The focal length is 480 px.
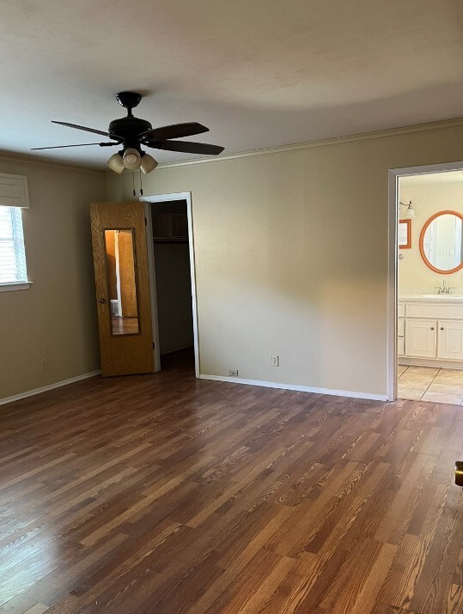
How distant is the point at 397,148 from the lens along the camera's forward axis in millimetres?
4431

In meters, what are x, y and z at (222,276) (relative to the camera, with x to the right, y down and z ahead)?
(-0.10, -0.34, 5.51)

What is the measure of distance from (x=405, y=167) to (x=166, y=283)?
12.6 ft

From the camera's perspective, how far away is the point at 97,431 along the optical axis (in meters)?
4.15

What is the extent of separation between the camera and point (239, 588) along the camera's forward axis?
214 centimetres

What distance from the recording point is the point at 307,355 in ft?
16.6

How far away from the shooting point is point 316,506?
9.22 feet

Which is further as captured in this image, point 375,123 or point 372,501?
point 375,123

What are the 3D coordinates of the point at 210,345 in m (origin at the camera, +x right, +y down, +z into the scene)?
(-0.24, 0.45, 5.69)

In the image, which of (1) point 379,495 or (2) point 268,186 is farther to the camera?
(2) point 268,186

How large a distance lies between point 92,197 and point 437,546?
522 centimetres

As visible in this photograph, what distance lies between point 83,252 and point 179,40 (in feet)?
13.0

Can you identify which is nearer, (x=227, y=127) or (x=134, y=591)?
(x=134, y=591)

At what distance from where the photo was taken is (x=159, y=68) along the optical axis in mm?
2726

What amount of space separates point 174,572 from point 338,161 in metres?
3.83

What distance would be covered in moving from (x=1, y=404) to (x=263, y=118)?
3777 mm

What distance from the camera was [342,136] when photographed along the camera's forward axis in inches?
182

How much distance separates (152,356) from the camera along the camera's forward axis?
601cm

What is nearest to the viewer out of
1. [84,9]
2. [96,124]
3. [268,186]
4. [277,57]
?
[84,9]

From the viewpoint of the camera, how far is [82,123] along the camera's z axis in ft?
12.7

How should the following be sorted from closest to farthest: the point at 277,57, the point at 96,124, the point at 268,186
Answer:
the point at 277,57 → the point at 96,124 → the point at 268,186

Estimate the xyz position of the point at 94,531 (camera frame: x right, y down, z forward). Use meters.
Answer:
(-0.75, 1.22, 2.63)

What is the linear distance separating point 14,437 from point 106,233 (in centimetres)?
265
